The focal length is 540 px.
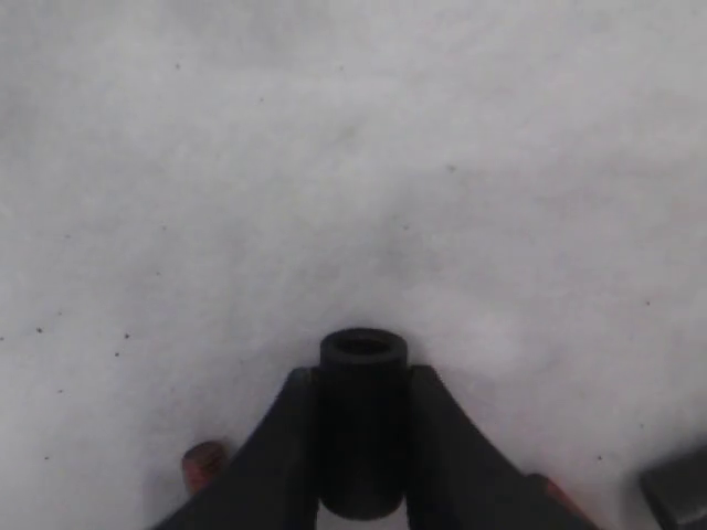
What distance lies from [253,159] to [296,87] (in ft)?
0.054

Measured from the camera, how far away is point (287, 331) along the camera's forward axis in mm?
118

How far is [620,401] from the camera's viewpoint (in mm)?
122

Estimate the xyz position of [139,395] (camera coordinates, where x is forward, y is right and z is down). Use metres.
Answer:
(0.122, -0.049, 0.035)

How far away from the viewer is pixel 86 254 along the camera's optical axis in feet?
0.371

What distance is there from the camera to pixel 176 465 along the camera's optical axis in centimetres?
12.6

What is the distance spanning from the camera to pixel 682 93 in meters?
0.105

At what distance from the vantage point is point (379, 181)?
0.359 feet

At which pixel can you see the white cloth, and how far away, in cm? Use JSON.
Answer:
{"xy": [354, 167], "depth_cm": 10.9}

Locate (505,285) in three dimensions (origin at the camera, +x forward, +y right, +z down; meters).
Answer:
(0.115, 0.031, 0.010)

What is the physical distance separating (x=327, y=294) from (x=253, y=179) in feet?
0.094

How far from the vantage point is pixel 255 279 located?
115 mm

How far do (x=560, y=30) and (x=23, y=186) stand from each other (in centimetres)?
10.9

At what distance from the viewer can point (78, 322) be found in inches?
4.61

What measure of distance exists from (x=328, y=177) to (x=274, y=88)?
0.020 meters
